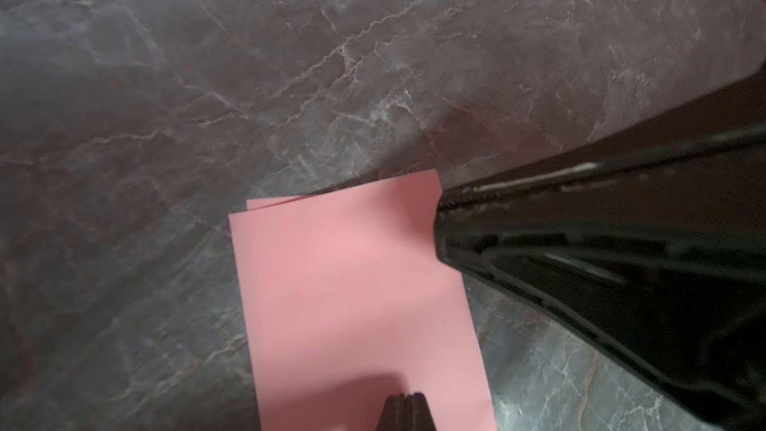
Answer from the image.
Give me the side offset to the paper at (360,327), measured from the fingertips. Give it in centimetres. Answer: 1.6 centimetres left.
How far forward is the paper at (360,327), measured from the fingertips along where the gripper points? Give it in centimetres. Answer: Approx. 1.6 centimetres.
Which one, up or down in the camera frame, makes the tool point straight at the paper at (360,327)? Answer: Up.
